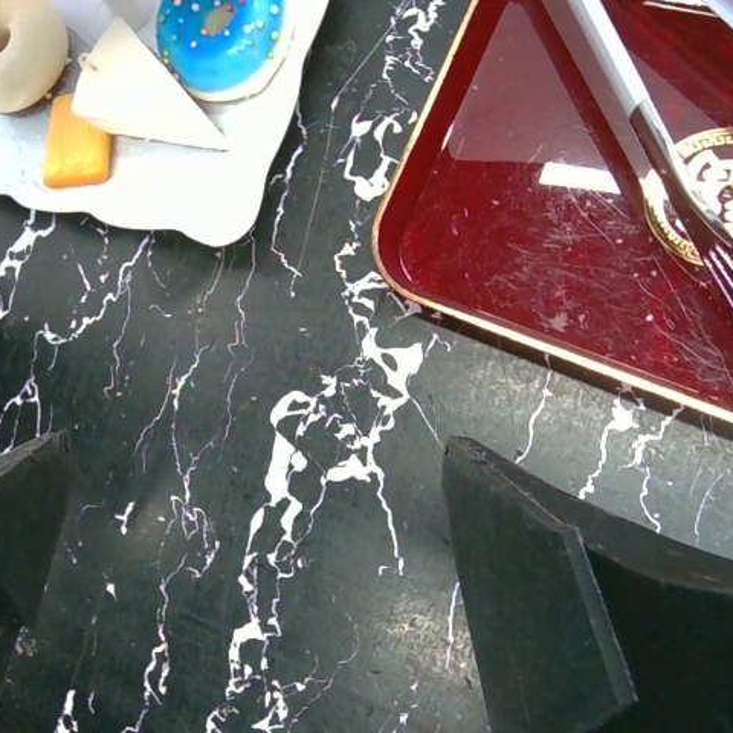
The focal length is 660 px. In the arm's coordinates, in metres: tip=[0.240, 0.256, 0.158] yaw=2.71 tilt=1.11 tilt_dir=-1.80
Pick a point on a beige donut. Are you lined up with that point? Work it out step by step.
Beige donut: at (5, 49)
Where the gripper would land, going straight down: (393, 476)
Gap right in the image ~ -0.189 m
Gap up in the image ~ 0.228 m
Image right, in the arm's axes = (cos(yaw), sin(yaw)) = (cos(2.71), sin(2.71)) = (-0.908, 0.418)
Image up, in the arm's axes = (-sin(yaw), cos(yaw)) = (-0.418, -0.908)
Move = gap right * image right + gap up * image up = -0.189 * (-0.908, 0.418) + 0.228 * (-0.418, -0.908) = (0.076, -0.286) m
Goal = tip + move = (0.240, 0.256) + (0.076, -0.286) = (0.316, -0.030) m
Length of the move = sqrt(0.076**2 + (-0.286)**2) = 0.296 m
Lined up (within 0.02 m)? 0.296 >= 0.02, so no
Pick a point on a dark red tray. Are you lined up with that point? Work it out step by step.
Dark red tray: at (556, 245)
Where the gripper would land, going straight down: (393, 476)
Gap right in the image ~ 0.072 m
Gap up in the image ~ 0.092 m
Image right, in the arm's axes = (cos(yaw), sin(yaw)) = (cos(2.71), sin(2.71)) = (-0.908, 0.418)
Image up, in the arm's axes = (-sin(yaw), cos(yaw)) = (-0.418, -0.908)
Move = gap right * image right + gap up * image up = 0.072 * (-0.908, 0.418) + 0.092 * (-0.418, -0.908) = (-0.104, -0.053) m
Goal = tip + move = (0.240, 0.256) + (-0.104, -0.053) = (0.136, 0.203) m
Length of the move = sqrt((-0.104)**2 + (-0.053)**2) = 0.117 m
Lined up (within 0.02 m)? 0.117 >= 0.02, so no
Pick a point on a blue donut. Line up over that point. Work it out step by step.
Blue donut: at (226, 38)
Where the gripper would land, going straight down: (393, 476)
Gap right in the image ~ -0.059 m
Gap up in the image ~ 0.197 m
Image right, in the arm's axes = (cos(yaw), sin(yaw)) = (cos(2.71), sin(2.71)) = (-0.908, 0.418)
Image up, in the arm's axes = (-sin(yaw), cos(yaw)) = (-0.418, -0.908)
Move = gap right * image right + gap up * image up = -0.059 * (-0.908, 0.418) + 0.197 * (-0.418, -0.908) = (-0.029, -0.204) m
Goal = tip + move = (0.240, 0.256) + (-0.029, -0.204) = (0.211, 0.052) m
Length of the move = sqrt((-0.029)**2 + (-0.204)**2) = 0.206 m
Already lined up (within 0.02 m)? 0.206 >= 0.02, so no
